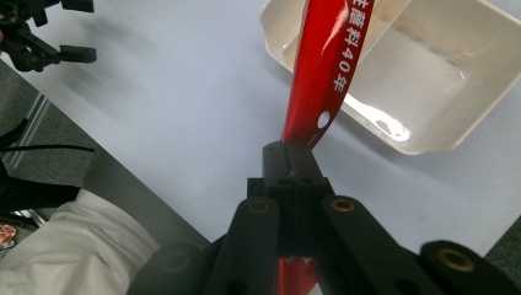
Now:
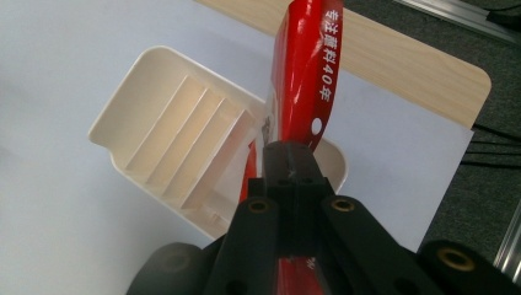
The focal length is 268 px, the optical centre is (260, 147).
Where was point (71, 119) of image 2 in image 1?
[214, 18]
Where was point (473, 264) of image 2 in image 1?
on the gripper
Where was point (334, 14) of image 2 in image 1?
moved
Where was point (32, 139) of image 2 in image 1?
[178, 36]
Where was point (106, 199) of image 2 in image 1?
[244, 93]
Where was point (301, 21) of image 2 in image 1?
moved
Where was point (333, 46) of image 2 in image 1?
moved
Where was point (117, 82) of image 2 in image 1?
out of view
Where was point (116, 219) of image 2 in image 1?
[252, 111]
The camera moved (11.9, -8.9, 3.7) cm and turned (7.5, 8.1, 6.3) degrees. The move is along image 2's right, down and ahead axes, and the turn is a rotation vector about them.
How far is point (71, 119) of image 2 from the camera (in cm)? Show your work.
In image 1: (214, 18)
Lens distortion: small
Without the rotation = (214, 18) rotated by (-7.5, -8.1, -6.3) degrees = (165, 63)
Disparity in x = 165 - 71 = 94 px
Pixels from centre = 165 - 260 = -95 px
Depth = (focal length × move right - pixels from centre × move ahead) / disparity = (268 × 11.9 - (-95) × 3.7) / 94 = (3189.2 - (-351.5)) / 94 = 3540.7 / 94 = 37.7 cm
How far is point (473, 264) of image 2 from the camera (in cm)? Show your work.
In image 1: it moves with the camera, so can't triangulate
Estimated depth ≈ 5.4 cm
